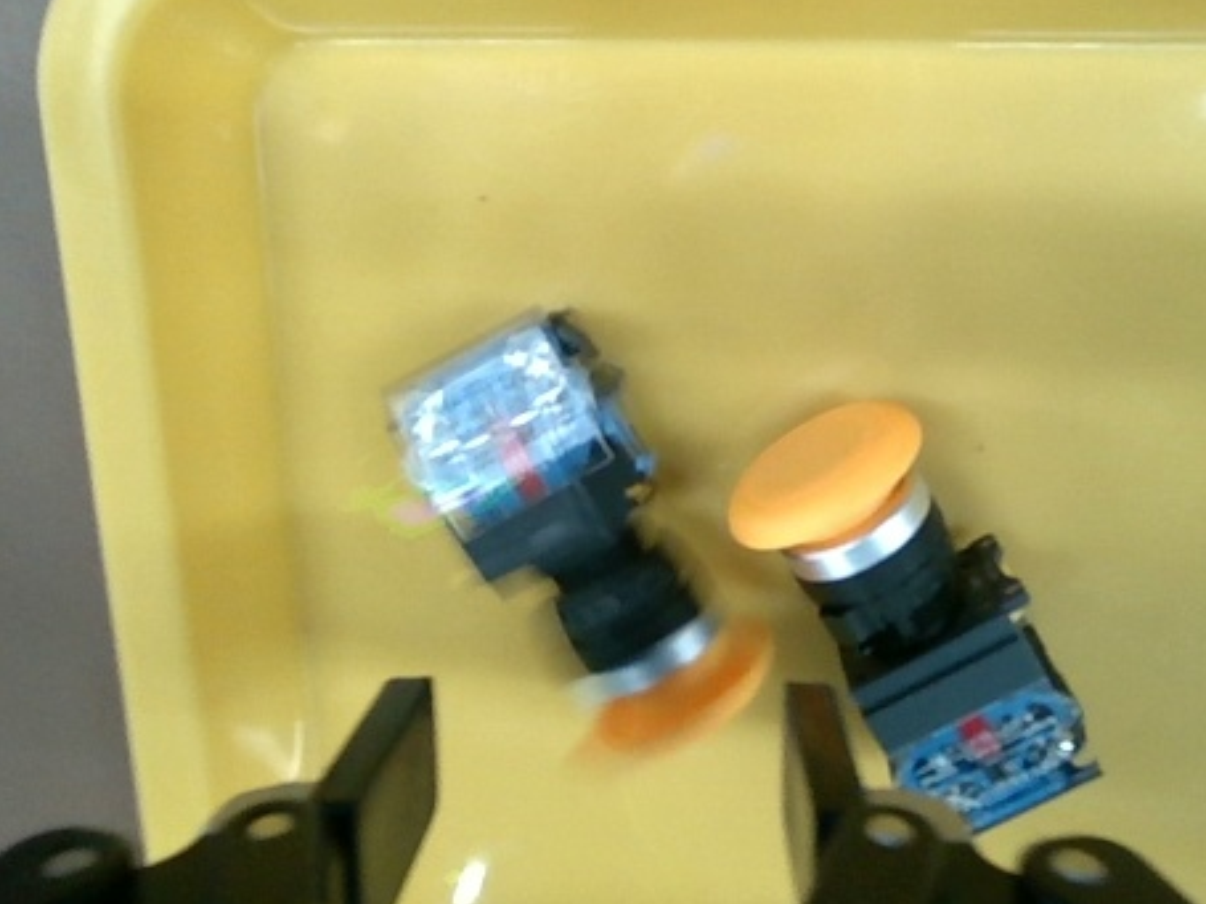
I'd like the real length of the yellow button at x=825, y=475, please. Measure in cm. Number only. Answer: 3.8
Guess how far the yellow tray at x=1119, y=170 is from the lens. Measure in cm. Number only. Answer: 18.8
